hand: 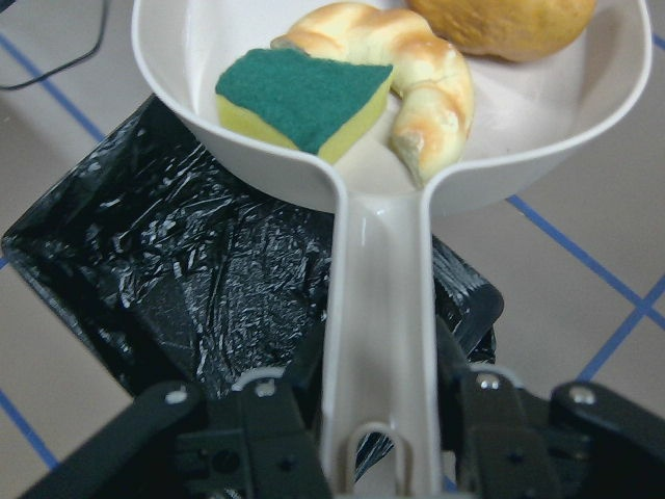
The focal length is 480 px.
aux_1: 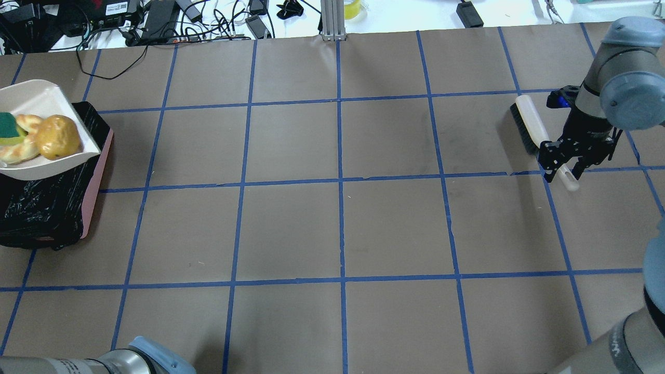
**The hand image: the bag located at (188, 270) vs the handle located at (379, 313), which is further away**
the bag

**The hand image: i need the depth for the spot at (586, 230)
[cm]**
48.6 centimeters

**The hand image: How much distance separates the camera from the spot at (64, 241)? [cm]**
37.2 centimeters

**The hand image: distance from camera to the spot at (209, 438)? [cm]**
9.7 centimeters

